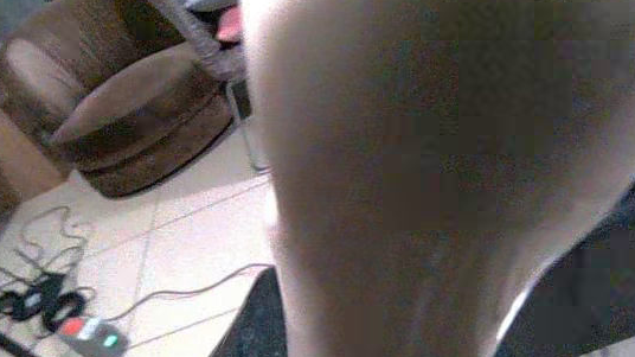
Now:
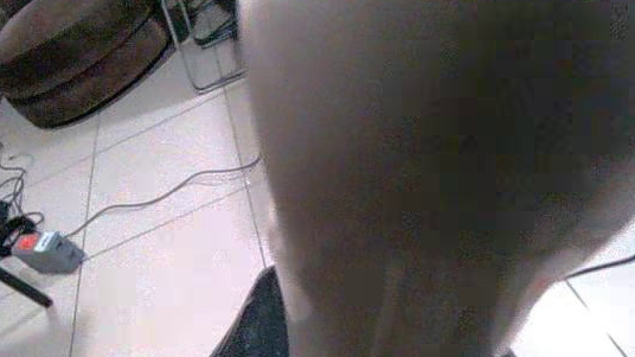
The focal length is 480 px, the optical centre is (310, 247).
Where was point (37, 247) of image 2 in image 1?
[80, 334]
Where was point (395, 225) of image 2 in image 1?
moved
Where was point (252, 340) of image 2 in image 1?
on the gripper
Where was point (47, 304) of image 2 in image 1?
out of view
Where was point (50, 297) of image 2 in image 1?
out of view
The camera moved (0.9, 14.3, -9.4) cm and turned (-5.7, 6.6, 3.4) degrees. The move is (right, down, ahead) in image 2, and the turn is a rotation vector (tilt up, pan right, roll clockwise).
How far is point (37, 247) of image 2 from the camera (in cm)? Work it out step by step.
Match in image 1: (80, 334)
Lens distortion: small
Without the rotation = (80, 334) rotated by (5.7, -6.6, -3.4) degrees = (16, 305)
Parallax in y = 305 - 247 = 58 px
Pixels from centre = 305 - 247 = 58 px
Depth = (focal length * move down - pixels from centre * move ahead) / parallax = (480 * 14.3 - 58 * (-9.4)) / 58 = (6864 - (-545.2)) / 58 = 7409.2 / 58 = 127.7 cm
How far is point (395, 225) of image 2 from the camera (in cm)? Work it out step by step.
Match in image 1: it moved, so can't triangulate
Depth ≈ 5.4 cm
